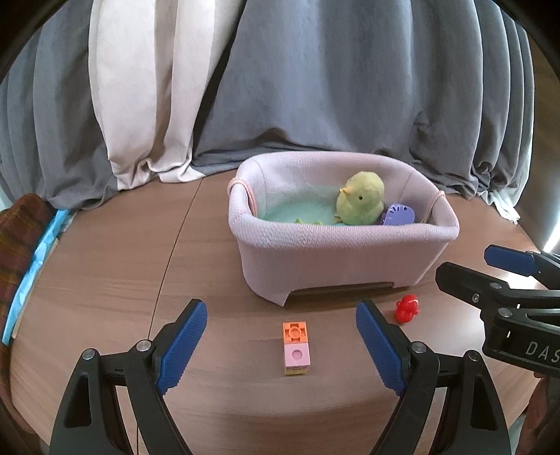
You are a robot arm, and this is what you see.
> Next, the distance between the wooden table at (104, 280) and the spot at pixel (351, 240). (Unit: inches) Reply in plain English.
A string stretched from the wooden table at (104, 280) to the spot at pixel (351, 240) would measure 13.2 in.
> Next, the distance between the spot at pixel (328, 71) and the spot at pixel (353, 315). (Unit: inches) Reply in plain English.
A string stretched from the spot at pixel (328, 71) to the spot at pixel (353, 315) would measure 18.0 in.
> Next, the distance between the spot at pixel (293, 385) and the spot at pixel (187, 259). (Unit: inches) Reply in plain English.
A string stretched from the spot at pixel (293, 385) to the spot at pixel (187, 259) would measure 8.1 in.
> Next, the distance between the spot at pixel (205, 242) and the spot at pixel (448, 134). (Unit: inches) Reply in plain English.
A string stretched from the spot at pixel (205, 242) to the spot at pixel (448, 134) would measure 21.9 in.
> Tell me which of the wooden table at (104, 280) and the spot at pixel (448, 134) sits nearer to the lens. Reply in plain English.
Of the two, the wooden table at (104, 280) and the spot at pixel (448, 134), the one nearest the camera is the wooden table at (104, 280).
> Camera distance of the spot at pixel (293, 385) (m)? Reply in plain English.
Along the camera's viewing axis, the spot at pixel (293, 385) is 0.168 m out.
